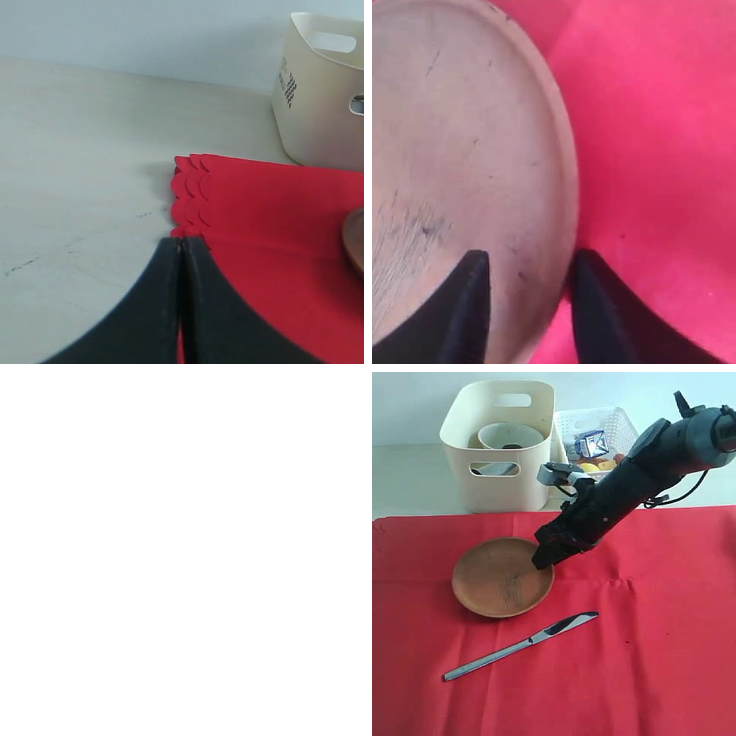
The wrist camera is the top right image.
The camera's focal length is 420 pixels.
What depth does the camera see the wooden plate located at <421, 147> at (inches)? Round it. Approximately 6 inches.
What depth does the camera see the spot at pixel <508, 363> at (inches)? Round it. Approximately 5 inches.
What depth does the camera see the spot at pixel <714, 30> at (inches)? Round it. Approximately 4 inches.
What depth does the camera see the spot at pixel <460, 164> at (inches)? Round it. Approximately 6 inches.
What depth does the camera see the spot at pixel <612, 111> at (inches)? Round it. Approximately 5 inches.
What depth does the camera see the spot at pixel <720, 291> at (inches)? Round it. Approximately 4 inches.
